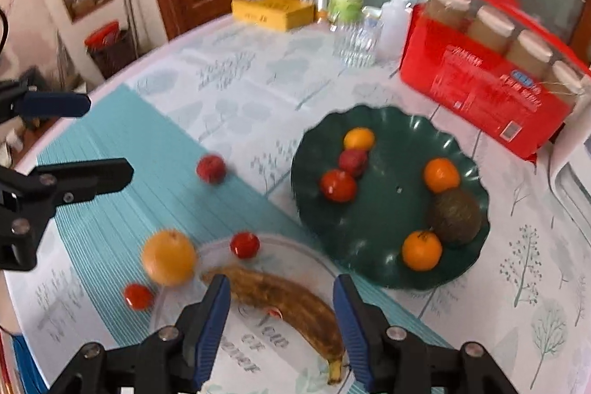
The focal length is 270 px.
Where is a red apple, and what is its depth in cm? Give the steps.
Position in the image: (211, 168)
Edges: (207, 182), (216, 154)
Size in the image = sqrt((216 - 207)**2 + (182 - 154)**2) = 29 px
Real size ~ 3.3 cm
Depth = focal length * real size / size in the image = 270 * 3.3 / 29 = 30.7 cm
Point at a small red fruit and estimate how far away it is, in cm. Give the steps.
Position in the image: (245, 244)
Edges: (229, 245), (260, 245)
Size in the image = 260 - 229 = 31 px
Real size ~ 2.9 cm
Depth = focal length * real size / size in the image = 270 * 2.9 / 31 = 25.3 cm
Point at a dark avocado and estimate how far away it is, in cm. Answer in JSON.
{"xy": [457, 215], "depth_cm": 21.8}
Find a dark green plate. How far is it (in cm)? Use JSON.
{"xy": [388, 260], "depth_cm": 25.1}
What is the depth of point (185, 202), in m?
0.298
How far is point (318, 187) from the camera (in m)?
0.288
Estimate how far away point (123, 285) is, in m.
0.252
